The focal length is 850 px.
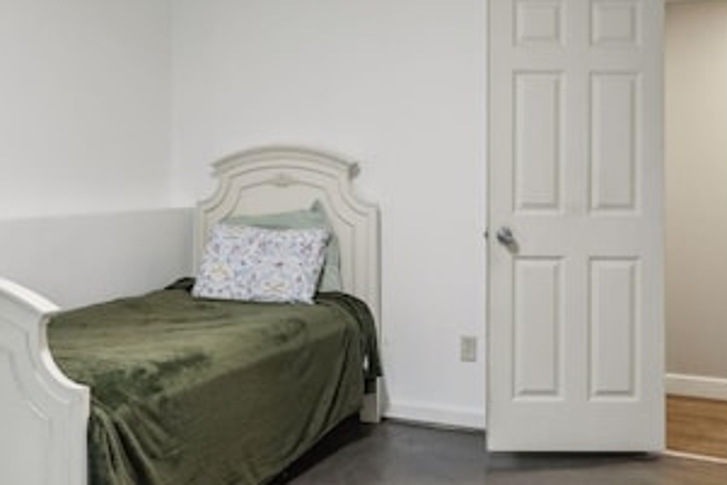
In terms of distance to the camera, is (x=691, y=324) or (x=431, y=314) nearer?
(x=431, y=314)

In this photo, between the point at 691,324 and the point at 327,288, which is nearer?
the point at 327,288

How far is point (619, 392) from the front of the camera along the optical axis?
11.6 feet

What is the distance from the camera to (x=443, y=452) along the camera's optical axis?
3.62m

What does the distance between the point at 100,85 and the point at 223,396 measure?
1.91 m

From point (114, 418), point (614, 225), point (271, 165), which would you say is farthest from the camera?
point (271, 165)

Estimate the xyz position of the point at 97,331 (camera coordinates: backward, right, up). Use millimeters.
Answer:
(-3075, -966, -320)

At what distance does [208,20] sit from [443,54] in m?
1.33

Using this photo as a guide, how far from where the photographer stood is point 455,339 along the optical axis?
3.94m

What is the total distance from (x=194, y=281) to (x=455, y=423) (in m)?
1.42

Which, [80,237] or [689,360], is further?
[689,360]

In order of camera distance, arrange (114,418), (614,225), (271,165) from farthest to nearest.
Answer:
(271,165) > (614,225) > (114,418)

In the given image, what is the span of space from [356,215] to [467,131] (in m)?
0.66

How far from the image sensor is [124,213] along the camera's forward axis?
3.97 meters

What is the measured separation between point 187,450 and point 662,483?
5.96 ft

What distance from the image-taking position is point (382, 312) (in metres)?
4.05

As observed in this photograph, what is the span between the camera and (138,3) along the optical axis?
166 inches

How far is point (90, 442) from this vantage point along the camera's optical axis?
222 centimetres

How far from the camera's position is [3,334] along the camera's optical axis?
226 cm

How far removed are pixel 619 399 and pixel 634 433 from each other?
15 cm

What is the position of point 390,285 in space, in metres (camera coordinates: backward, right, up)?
(-4.03, 0.12, -0.20)

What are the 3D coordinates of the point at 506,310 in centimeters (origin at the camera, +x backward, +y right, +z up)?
(-353, 58, -27)

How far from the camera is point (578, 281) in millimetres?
3512
